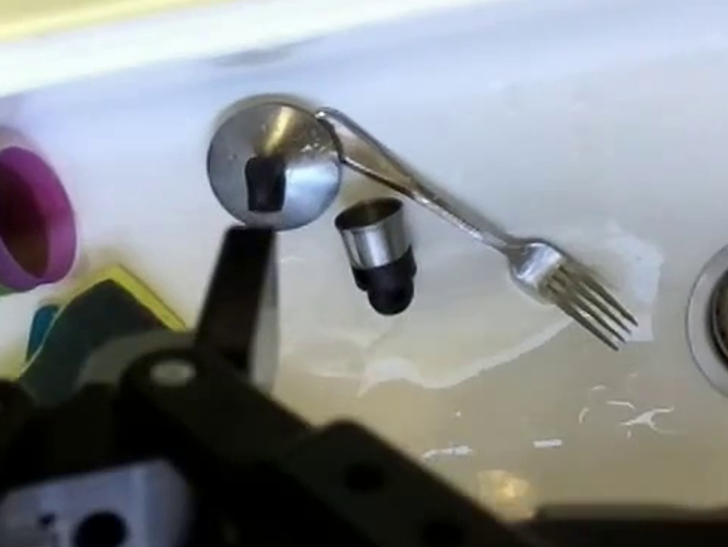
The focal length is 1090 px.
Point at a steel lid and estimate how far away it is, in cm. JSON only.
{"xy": [274, 161], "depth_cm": 59.7}
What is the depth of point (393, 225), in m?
0.598
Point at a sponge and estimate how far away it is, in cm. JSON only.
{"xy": [100, 337], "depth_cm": 62.2}
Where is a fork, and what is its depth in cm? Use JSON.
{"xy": [567, 294], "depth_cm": 61.4}
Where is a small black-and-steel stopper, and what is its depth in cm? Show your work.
Pixel: (375, 257)
Edges: (366, 202), (392, 315)
Apparent size = √((392 − 366)² + (315 − 202)²) = 116 px
True size ≈ 6.7 cm
Distance = focal length × true size ÷ apparent size = 1090 × 6.7 ÷ 116 = 63.0 cm
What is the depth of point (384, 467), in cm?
9.2
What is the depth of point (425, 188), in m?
0.613
